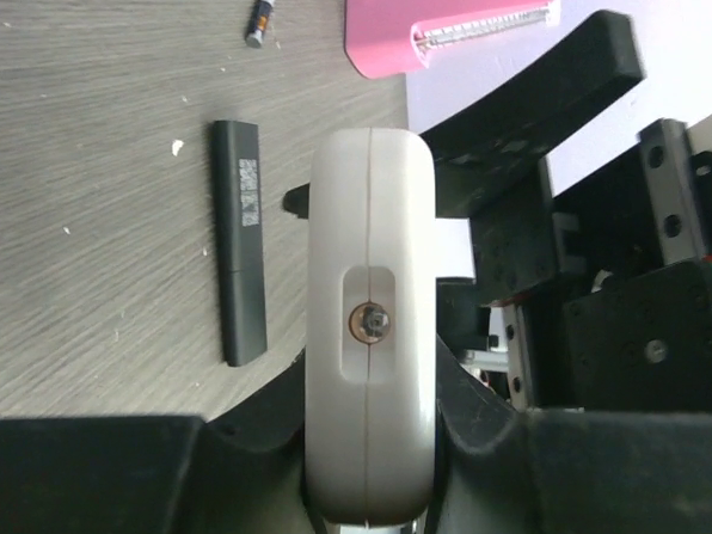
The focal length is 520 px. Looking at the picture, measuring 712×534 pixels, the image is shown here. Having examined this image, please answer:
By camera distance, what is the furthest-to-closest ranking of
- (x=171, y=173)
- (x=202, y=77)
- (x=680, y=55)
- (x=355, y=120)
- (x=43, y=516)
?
(x=680, y=55), (x=355, y=120), (x=202, y=77), (x=171, y=173), (x=43, y=516)

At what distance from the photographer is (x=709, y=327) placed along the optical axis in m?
0.110

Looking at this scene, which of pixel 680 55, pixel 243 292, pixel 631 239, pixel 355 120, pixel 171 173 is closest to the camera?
pixel 631 239

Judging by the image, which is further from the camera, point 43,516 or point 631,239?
point 631,239

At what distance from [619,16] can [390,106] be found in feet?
1.803

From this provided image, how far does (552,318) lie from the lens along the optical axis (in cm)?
18.6

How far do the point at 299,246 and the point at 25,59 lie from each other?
0.250m

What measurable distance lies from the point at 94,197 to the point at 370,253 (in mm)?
204

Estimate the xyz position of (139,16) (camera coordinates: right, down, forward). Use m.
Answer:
(-0.105, -0.121, 0.254)

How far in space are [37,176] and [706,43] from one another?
747mm

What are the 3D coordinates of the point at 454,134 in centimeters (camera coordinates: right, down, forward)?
(3.1, -4.2, 16.1)

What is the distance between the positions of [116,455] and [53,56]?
229 millimetres

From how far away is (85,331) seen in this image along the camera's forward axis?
9.19 inches

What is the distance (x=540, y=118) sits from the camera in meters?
0.143

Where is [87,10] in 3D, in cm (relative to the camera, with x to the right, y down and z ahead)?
(-11.5, -11.0, 22.6)

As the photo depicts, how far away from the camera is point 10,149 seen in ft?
0.648

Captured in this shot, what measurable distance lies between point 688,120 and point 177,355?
0.704 metres

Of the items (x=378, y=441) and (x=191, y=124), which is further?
(x=191, y=124)

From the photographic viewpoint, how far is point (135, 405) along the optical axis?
263mm

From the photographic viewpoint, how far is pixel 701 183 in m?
0.127

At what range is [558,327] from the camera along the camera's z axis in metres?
0.184

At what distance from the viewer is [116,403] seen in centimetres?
25.2

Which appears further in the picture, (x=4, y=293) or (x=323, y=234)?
(x=4, y=293)
